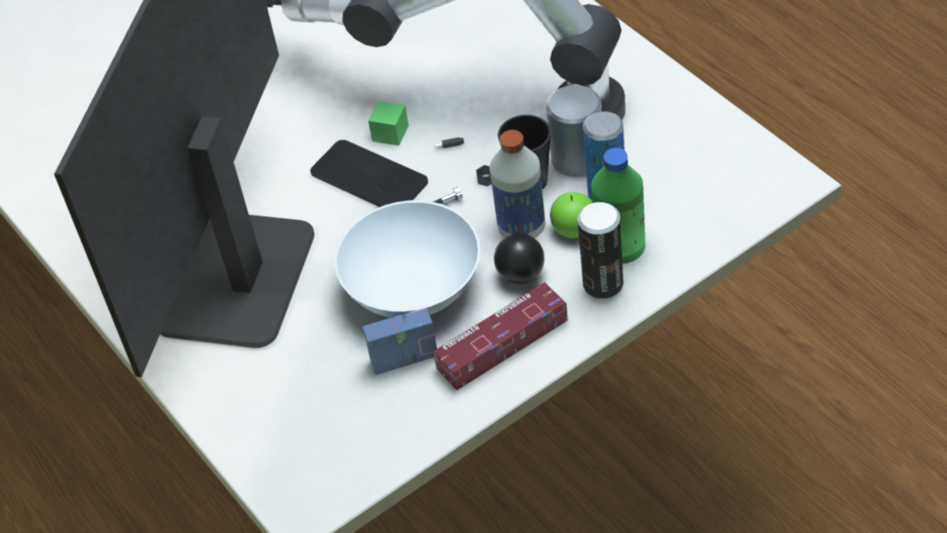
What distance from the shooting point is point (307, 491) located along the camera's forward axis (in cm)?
211.5

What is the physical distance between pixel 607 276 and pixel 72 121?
872 mm

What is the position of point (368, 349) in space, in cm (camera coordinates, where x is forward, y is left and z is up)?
(221.3, 13.3, -10.5)

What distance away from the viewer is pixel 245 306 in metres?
2.305

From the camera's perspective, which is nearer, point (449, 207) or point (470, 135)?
point (449, 207)

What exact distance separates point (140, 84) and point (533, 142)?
0.624 meters

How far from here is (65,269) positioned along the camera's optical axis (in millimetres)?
2394

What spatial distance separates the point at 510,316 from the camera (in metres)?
2.214

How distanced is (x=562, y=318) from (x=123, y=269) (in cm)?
57.4

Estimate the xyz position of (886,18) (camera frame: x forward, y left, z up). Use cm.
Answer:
(361.8, -85.3, 51.1)

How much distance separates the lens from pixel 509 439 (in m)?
3.022

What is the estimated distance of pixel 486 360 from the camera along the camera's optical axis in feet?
7.184

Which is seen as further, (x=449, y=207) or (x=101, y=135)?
(x=449, y=207)

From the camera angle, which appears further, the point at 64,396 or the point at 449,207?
the point at 64,396

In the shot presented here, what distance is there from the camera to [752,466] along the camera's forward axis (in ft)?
9.637

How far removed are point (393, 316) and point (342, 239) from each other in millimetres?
138

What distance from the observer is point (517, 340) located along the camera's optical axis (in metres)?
2.205

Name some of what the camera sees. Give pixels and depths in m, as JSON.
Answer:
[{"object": "plug", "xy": [450, 143], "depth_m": 2.465}, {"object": "can", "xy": [570, 126], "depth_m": 2.335}]
